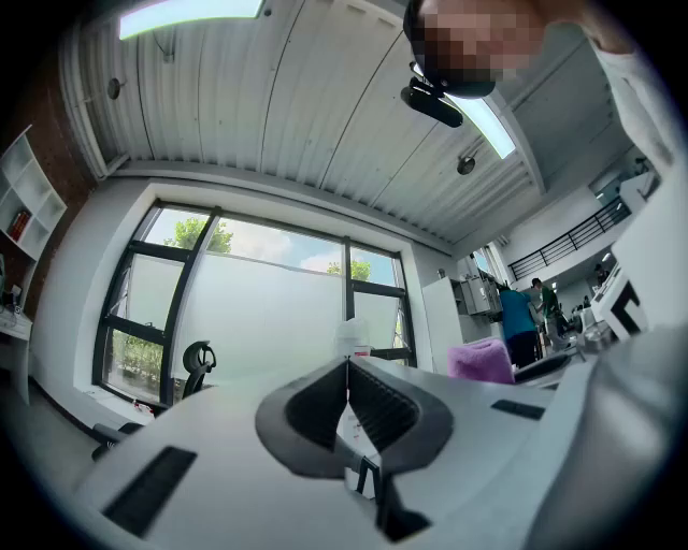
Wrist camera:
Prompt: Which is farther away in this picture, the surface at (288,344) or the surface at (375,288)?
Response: The surface at (375,288)

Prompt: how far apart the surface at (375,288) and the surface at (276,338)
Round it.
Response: 1.3 meters

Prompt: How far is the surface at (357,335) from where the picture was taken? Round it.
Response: 1.0 meters

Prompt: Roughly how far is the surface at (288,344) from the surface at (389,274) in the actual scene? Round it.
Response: 1.7 meters

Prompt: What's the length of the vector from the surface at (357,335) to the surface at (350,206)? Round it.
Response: 1.5 meters

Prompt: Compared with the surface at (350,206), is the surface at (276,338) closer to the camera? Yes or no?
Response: Yes

